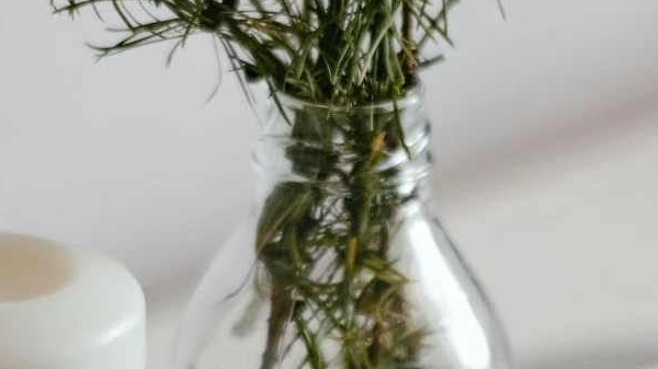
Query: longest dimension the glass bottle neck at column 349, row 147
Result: About 3.5 cm
